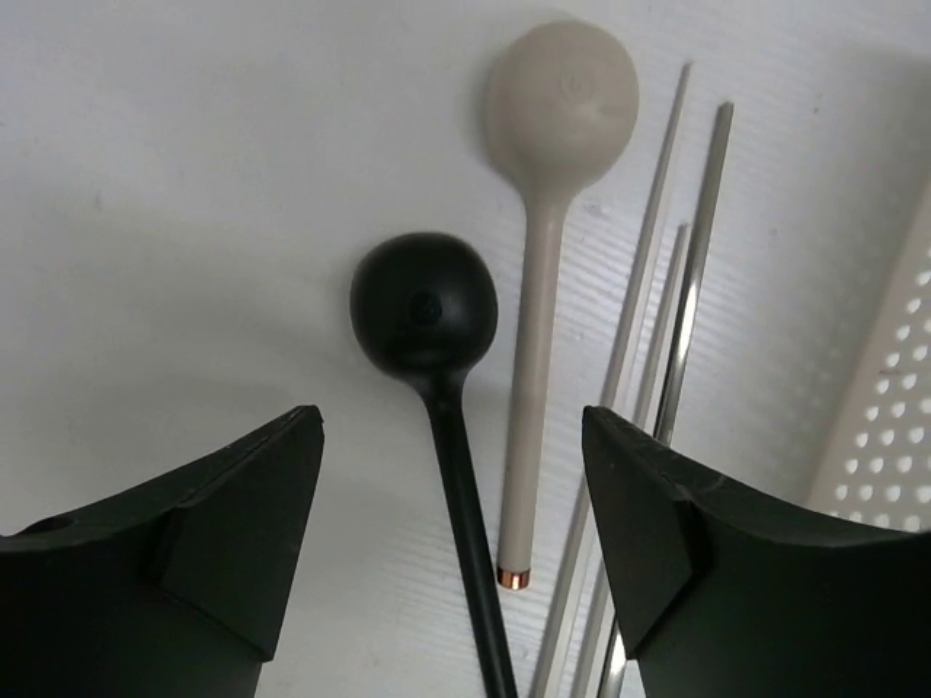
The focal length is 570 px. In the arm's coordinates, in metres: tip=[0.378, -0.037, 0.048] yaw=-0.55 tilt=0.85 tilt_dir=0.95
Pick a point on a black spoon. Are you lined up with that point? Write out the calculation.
Black spoon: at (425, 301)
Going straight down, the gripper lands at: (443, 404)
Gap right in the image ≈ -0.006 m
Gap up in the image ≈ 0.031 m
Image right, in the arm's axes = (cos(yaw), sin(yaw)) = (cos(-0.55), sin(-0.55)) = (0.853, -0.523)
Image up, in the arm's axes = (-sin(yaw), cos(yaw)) = (0.523, 0.853)
Move = gap right · image right + gap up · image up = -0.006 · (0.853, -0.523) + 0.031 · (0.523, 0.853) = (0.011, 0.030) m
Target = tip + move = (0.378, -0.037) + (0.011, 0.030) = (0.389, -0.007) m
Distance to move = √(0.011² + 0.030²) = 0.032 m
Lined up (within 0.02 m)? 0.032 ≥ 0.02, so no
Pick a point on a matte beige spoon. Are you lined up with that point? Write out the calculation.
Matte beige spoon: at (560, 108)
Going straight down, the gripper lands at: (443, 404)
Gap right in the image ≈ 0.031 m
Gap up in the image ≈ 0.085 m
Image right, in the arm's axes = (cos(yaw), sin(yaw)) = (cos(-0.55), sin(-0.55)) = (0.853, -0.523)
Image up, in the arm's axes = (-sin(yaw), cos(yaw)) = (0.523, 0.853)
Move = gap right · image right + gap up · image up = 0.031 · (0.853, -0.523) + 0.085 · (0.523, 0.853) = (0.071, 0.056) m
Target = tip + move = (0.378, -0.037) + (0.071, 0.056) = (0.449, 0.019) m
Distance to move = √(0.071² + 0.056²) = 0.090 m
Lined up (within 0.02 m)? 0.090 ≥ 0.02, so no
